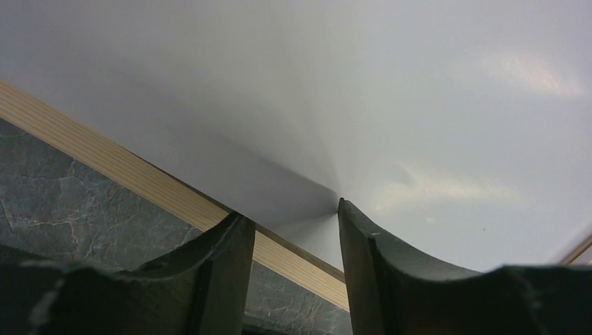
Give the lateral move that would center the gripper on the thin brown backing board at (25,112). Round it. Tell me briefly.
0.11 m left.

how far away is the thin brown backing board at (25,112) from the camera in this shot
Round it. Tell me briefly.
Roughly 0.12 m.

